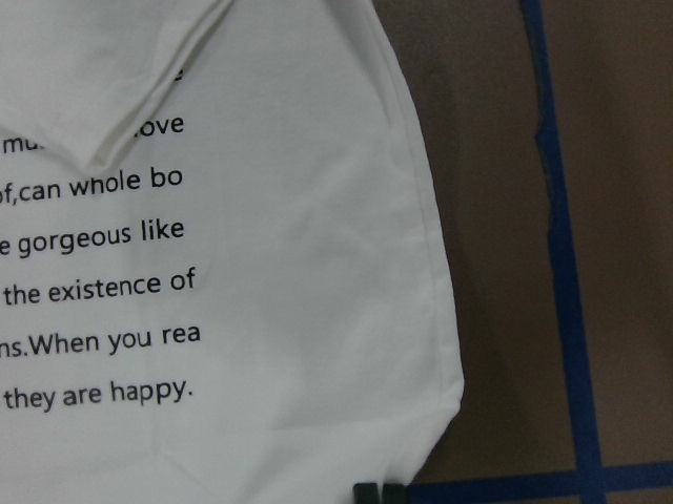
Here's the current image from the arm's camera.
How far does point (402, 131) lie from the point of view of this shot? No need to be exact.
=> 20cm
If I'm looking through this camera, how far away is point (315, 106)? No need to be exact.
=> 21cm
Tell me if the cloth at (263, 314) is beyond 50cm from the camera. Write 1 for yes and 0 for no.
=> 0
